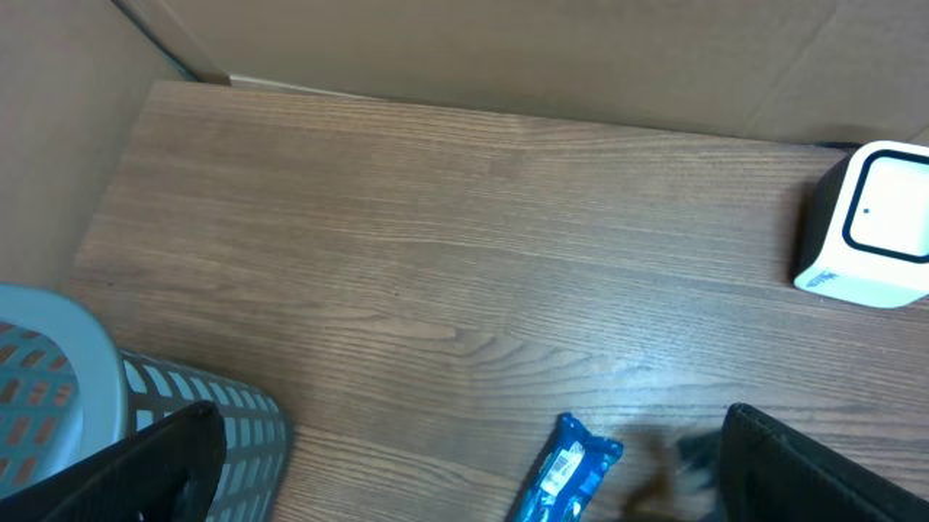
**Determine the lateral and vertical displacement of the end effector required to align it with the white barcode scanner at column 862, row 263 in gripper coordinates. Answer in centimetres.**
right: 33.0 centimetres / down: 9.9 centimetres

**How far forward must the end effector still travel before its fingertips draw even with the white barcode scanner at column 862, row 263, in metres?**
0.279 metres

